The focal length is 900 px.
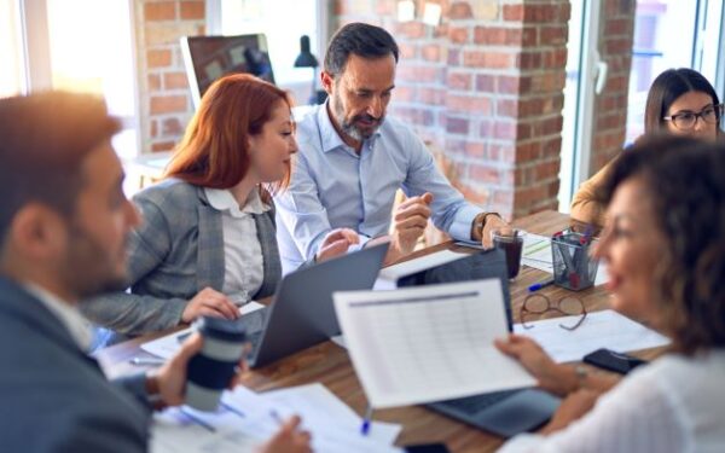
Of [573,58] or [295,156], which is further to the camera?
[573,58]

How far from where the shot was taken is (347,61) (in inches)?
97.9

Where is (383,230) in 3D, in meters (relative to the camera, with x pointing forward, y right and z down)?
(2.65, 0.06, 0.01)

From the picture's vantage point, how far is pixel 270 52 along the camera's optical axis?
351 cm

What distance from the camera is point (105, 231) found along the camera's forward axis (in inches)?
39.3

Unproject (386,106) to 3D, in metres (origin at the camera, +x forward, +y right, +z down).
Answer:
(2.56, 0.07, -0.34)

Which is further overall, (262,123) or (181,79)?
(181,79)

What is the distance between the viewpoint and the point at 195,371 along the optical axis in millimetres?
1354

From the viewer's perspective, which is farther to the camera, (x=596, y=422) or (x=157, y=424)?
(x=157, y=424)

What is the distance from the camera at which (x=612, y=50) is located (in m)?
3.96

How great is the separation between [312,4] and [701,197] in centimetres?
288

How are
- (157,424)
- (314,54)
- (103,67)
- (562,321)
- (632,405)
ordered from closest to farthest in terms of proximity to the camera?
(632,405) < (157,424) < (562,321) < (103,67) < (314,54)

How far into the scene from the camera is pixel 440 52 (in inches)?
137

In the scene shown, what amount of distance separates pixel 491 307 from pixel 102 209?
2.23 ft

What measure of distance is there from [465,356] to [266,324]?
34 cm

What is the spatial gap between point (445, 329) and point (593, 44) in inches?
111

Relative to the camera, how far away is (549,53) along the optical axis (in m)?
3.39

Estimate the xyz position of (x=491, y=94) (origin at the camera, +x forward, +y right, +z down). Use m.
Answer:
(3.35, 0.48, -0.49)

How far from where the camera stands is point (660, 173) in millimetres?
1027

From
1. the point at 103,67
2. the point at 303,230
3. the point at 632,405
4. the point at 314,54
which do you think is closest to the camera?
the point at 632,405

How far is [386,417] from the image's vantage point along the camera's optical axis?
1.38 m

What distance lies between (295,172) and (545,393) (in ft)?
3.90

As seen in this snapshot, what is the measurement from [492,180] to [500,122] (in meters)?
0.23
